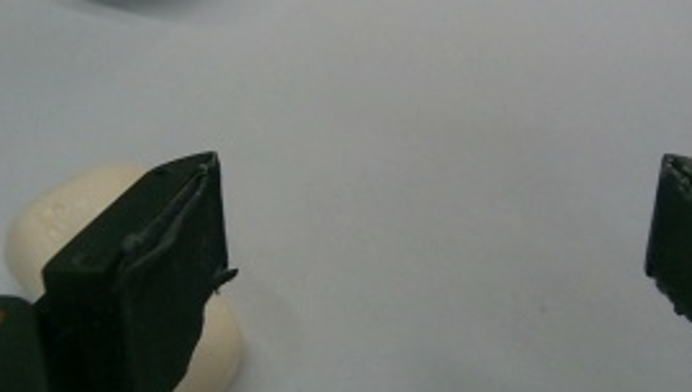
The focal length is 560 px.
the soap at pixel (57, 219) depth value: 17.3 centimeters
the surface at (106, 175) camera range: 18.4 centimeters
